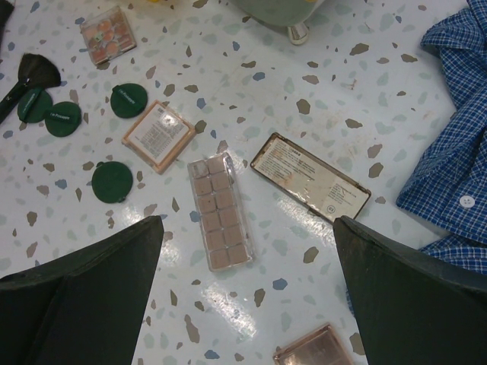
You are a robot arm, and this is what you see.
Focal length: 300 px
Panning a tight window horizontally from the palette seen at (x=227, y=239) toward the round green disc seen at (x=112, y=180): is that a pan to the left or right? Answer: left
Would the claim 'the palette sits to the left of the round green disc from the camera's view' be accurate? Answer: no
